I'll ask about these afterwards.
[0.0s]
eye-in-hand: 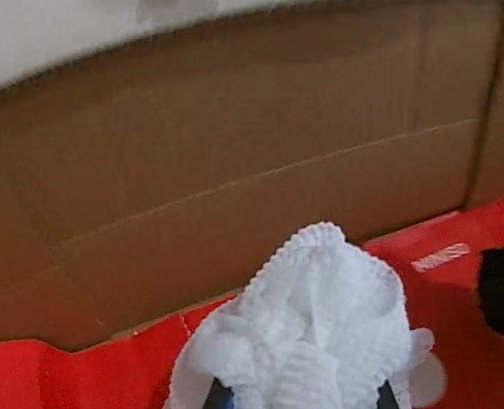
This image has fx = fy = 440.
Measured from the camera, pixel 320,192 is 0.199 metres away.
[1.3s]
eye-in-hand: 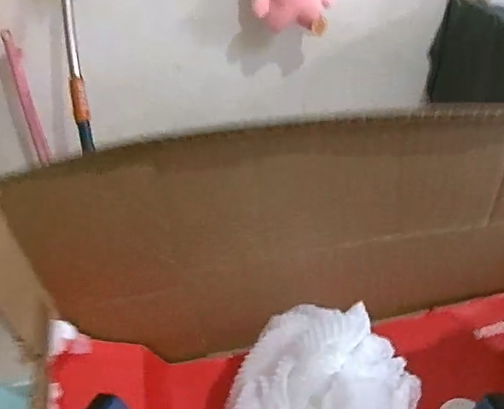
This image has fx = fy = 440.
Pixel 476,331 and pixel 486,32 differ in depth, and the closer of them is pixel 476,331.
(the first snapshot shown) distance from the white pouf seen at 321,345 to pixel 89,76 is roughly 0.104 metres
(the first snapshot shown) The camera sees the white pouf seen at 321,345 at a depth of 0.091 metres.
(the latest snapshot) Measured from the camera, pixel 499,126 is 0.179 metres away.
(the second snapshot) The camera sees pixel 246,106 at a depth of 1.120 metres.
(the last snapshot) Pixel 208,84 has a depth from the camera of 1.069 metres.
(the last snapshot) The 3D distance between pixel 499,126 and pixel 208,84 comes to 0.954 metres.
